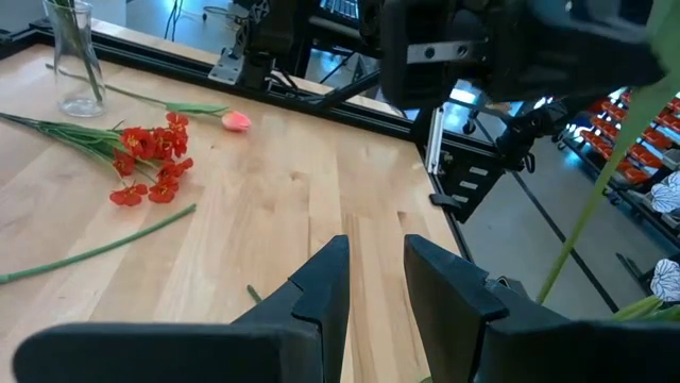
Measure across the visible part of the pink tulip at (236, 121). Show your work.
Real span: about 4.4 cm
Endpoints: (222, 121), (250, 121)
Apparent span = 250 - 222 = 28 px
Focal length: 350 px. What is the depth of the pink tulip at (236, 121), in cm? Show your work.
Depth = focal length * real span / apparent span = 350 * 4.4 / 28 = 55.0 cm
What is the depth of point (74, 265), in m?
0.322
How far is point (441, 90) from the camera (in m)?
0.206
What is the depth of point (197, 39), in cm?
294.7
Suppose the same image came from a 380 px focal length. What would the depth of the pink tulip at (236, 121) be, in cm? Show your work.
Depth = focal length * real span / apparent span = 380 * 4.4 / 28 = 59.7 cm
